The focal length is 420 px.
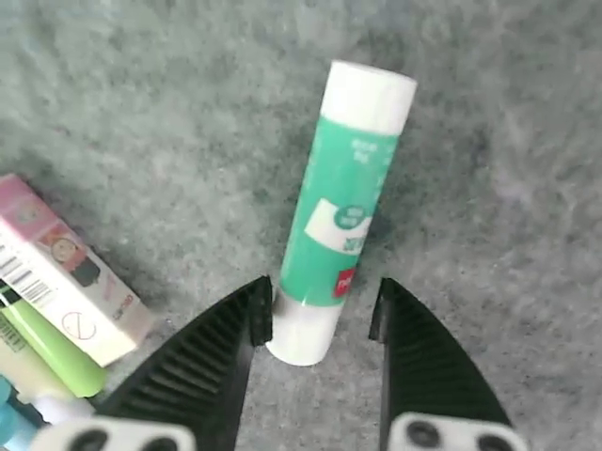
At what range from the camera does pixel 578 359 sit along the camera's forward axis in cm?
14.0

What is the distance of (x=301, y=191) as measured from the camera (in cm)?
11.0

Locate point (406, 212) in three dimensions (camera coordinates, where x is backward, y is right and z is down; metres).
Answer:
(-0.120, 0.027, -0.004)

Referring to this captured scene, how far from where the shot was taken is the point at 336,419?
154 millimetres

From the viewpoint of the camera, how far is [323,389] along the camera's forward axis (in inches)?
5.82

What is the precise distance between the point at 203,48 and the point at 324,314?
0.251ft

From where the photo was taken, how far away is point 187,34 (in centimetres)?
10.3

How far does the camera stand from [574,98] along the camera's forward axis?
0.349ft

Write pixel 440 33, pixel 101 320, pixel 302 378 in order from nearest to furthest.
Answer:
pixel 440 33
pixel 101 320
pixel 302 378

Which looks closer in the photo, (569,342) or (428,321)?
(428,321)

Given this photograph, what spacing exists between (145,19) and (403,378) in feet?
0.333

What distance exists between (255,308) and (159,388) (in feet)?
0.108

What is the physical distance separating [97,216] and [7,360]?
0.194 feet

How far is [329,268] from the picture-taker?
11.3 centimetres

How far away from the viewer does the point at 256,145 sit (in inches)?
4.47

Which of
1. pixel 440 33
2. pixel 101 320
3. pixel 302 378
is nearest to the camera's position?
pixel 440 33

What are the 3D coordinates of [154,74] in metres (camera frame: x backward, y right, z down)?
(-0.107, -0.039, -0.038)

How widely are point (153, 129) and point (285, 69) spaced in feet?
0.126

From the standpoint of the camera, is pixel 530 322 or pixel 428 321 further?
pixel 530 322

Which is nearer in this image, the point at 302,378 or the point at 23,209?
the point at 23,209

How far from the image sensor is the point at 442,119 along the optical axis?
0.359ft

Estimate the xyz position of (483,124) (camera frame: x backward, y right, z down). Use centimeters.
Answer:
(-11.0, 4.5, -2.6)
